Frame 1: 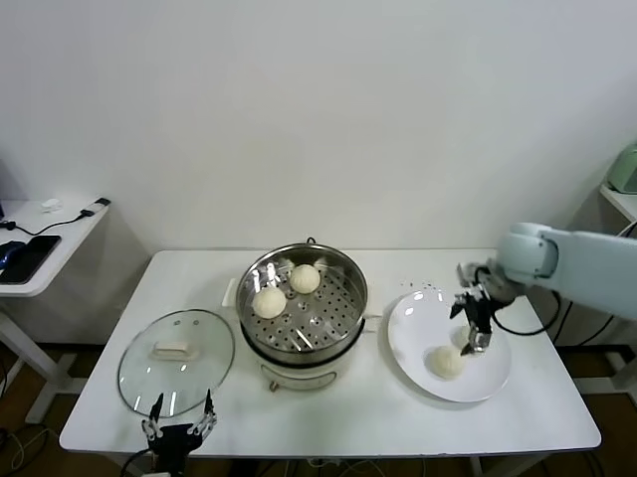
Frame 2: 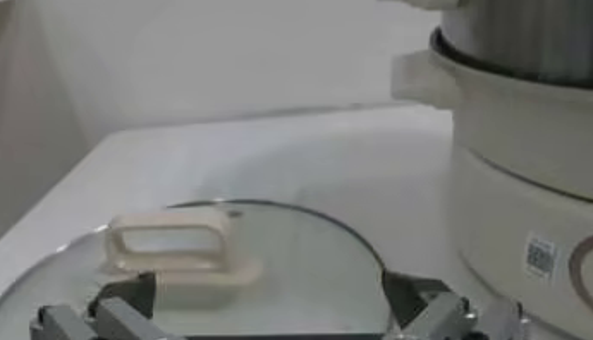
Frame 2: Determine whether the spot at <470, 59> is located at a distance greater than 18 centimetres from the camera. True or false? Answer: True
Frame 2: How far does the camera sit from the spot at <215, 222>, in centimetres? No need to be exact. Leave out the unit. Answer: 36
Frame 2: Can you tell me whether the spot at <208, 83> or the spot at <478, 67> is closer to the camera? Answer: spot at <478, 67>
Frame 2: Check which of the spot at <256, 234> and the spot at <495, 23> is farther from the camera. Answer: spot at <256, 234>
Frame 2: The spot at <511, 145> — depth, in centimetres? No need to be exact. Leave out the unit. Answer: 31
